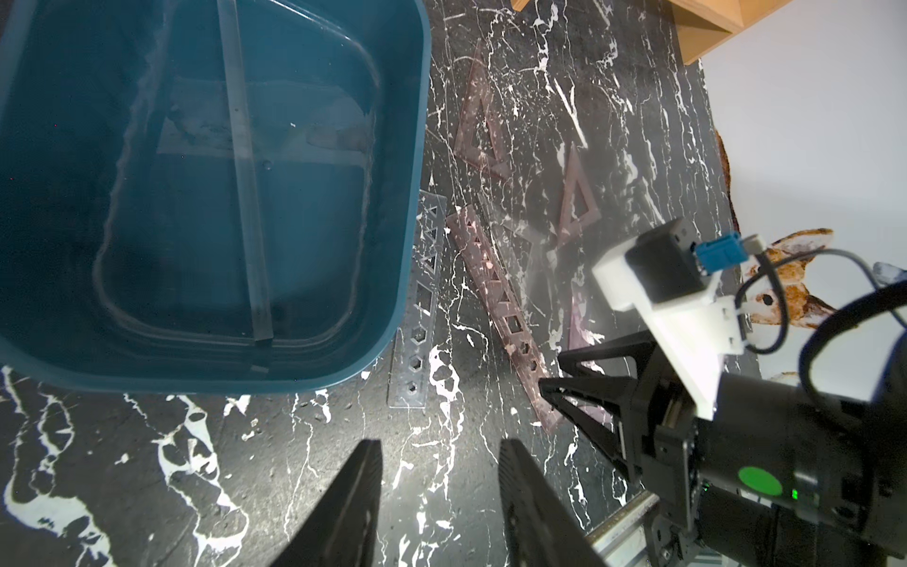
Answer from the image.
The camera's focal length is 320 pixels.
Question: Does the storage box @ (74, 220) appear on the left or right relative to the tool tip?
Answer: Left

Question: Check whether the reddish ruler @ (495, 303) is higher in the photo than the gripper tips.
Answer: Yes

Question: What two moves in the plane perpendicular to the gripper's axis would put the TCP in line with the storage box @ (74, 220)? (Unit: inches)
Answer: 7.2 inches left, 1.6 inches up

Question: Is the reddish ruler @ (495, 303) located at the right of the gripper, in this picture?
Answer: Yes

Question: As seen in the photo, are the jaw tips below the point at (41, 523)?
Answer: No

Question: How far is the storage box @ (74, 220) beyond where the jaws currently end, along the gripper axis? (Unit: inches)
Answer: Approximately 3.5 inches

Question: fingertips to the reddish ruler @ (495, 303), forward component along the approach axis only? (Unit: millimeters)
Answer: Approximately 180 millimeters

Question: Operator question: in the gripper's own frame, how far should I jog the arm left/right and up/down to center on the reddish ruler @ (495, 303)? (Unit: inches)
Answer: 1.8 inches right, 2.3 inches down

